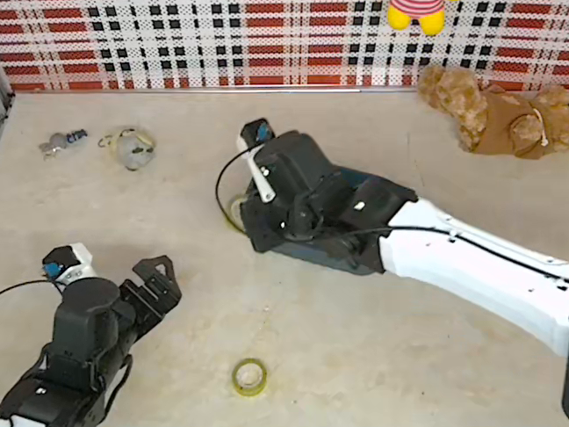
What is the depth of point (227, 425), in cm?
85.1
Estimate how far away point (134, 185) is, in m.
1.105
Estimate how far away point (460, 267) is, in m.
0.541
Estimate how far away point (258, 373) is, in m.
0.883
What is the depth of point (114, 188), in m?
1.106
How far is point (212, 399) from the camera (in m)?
0.874
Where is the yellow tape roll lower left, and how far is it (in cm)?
(248, 378), 89.0 cm
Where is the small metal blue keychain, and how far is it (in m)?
(58, 142), 1.145 m
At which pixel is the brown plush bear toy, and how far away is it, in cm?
(486, 121), 107.9 cm
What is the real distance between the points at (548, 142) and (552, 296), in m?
0.631
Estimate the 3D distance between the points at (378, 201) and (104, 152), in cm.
67.2
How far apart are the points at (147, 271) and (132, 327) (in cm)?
6.5
